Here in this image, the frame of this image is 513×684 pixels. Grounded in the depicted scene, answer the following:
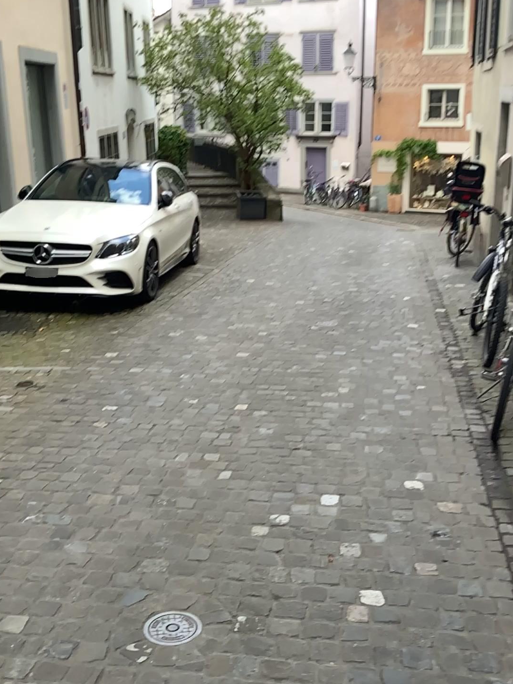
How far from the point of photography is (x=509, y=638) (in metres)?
2.45

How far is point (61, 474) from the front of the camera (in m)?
3.68

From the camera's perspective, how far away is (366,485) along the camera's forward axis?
3.57 meters

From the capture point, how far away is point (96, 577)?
2.81 meters

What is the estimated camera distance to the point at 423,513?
3281mm

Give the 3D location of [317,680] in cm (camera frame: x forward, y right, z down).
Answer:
(228, 18, 100)

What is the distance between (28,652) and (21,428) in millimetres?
2050

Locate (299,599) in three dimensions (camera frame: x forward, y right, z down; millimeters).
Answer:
(2685, 150, 895)

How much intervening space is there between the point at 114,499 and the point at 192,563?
660 mm

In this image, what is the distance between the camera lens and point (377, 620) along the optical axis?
2.56 m

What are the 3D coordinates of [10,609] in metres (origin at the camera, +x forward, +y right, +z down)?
(2.62, -0.83, 0.90)

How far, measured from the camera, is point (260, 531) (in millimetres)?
3152

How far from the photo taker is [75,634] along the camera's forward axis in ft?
8.14

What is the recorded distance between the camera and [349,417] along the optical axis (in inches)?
175
